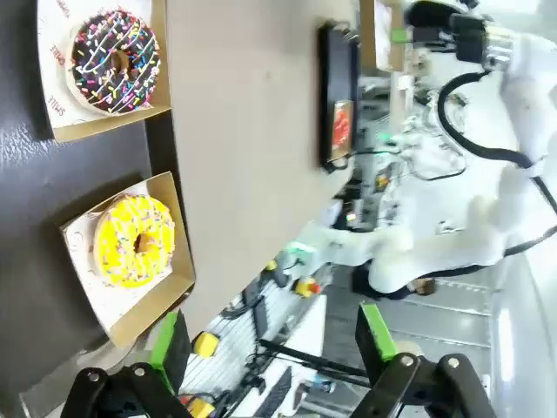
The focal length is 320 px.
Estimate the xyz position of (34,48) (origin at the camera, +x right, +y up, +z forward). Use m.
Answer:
(-0.196, 0.132, 0.173)

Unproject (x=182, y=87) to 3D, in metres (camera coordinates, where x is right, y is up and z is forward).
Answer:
(-0.112, 0.147, 0.339)

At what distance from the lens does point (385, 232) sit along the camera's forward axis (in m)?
0.999

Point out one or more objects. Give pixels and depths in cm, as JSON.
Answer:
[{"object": "yellow donut", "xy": [133, 241], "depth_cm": 27.4}]

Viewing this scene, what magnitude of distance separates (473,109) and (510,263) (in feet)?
7.064

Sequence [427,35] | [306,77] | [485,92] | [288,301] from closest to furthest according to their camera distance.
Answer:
1. [427,35]
2. [306,77]
3. [288,301]
4. [485,92]

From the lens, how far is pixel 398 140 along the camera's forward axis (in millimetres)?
2676

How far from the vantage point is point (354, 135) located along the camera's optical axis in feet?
3.070

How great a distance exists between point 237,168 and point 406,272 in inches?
26.28

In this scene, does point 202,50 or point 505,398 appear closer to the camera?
point 202,50

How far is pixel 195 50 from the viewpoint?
0.341 meters

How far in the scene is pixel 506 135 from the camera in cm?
352.1

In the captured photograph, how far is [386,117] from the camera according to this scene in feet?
8.314

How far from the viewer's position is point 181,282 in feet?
1.183

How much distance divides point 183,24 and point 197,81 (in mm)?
75

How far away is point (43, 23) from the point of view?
16.7 cm

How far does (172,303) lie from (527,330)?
334.0cm

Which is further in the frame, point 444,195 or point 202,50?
point 444,195
